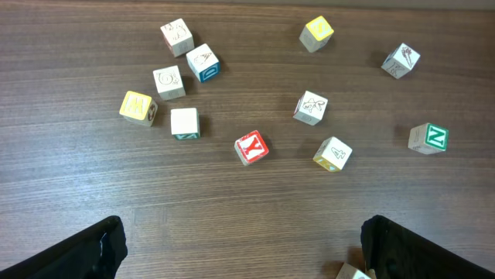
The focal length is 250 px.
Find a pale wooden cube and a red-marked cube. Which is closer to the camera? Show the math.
Pale wooden cube: pixel (399, 63), depth: about 33.9 cm
Red-marked cube: pixel (250, 146), depth: about 29.1 cm
Depths: 29.1 < 33.9
Closer to the camera: red-marked cube
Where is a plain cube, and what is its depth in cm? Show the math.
Pixel: (312, 104)
Edge pixels: (305, 122), (316, 94)
Size in the image = sqrt((316 - 305)^2 + (122 - 94)^2) = 30 px
Physical size: about 3.6 cm
Depth = focal length * physical size / size in the image = 250 * 3.6 / 30 = 30.0 cm
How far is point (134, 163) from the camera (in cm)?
30.5
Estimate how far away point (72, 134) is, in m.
0.30
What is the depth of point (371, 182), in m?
0.33
